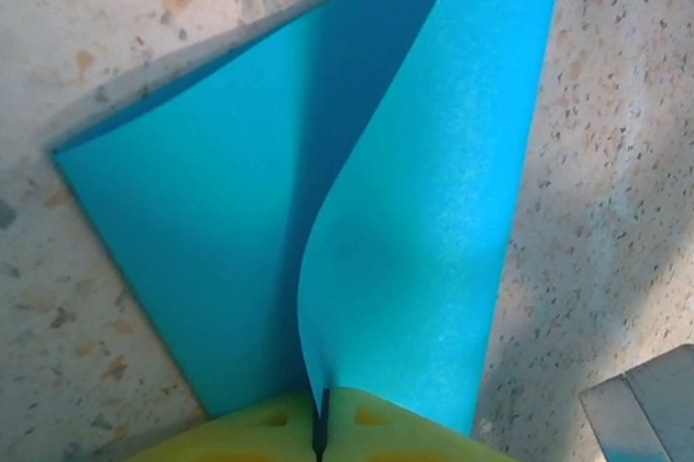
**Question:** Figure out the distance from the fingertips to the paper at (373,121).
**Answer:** ~4.9 cm

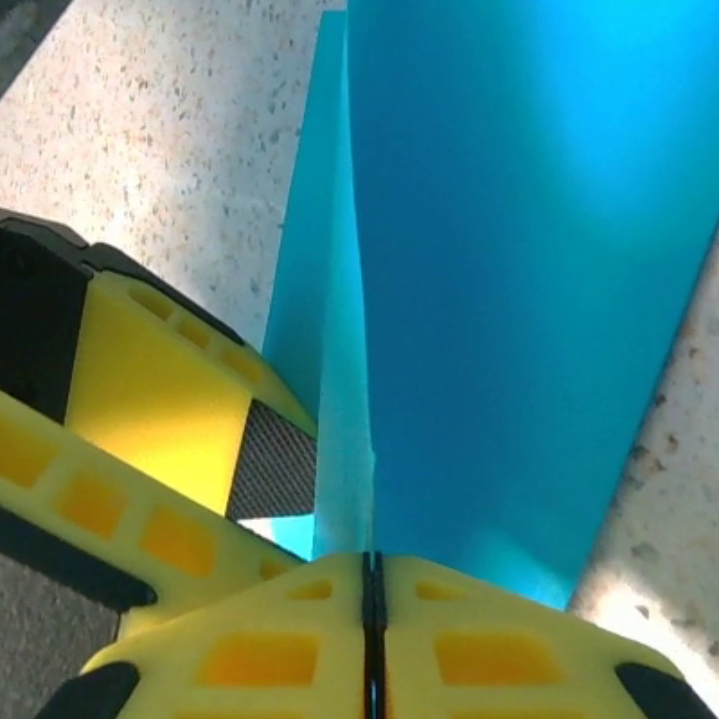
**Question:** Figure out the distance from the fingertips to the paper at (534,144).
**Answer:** ~6.7 cm

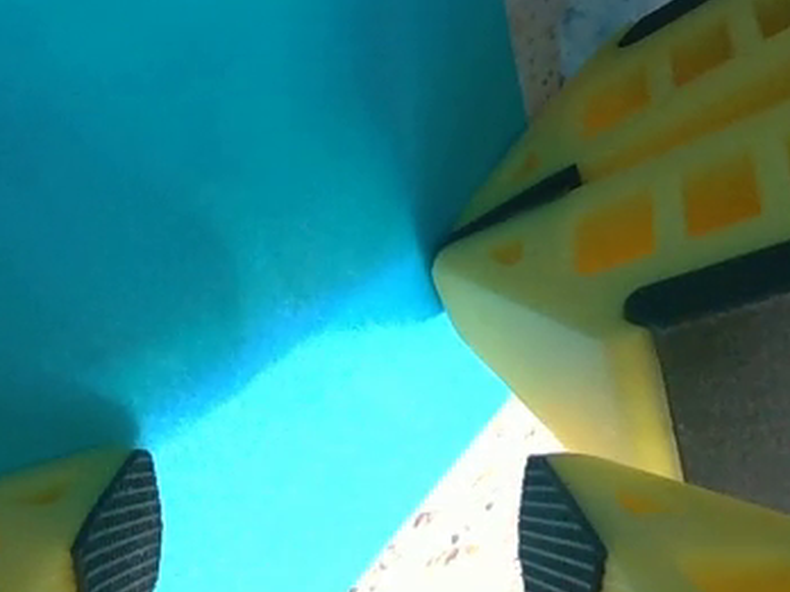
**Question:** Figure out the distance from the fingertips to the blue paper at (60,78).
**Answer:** ~5.1 cm

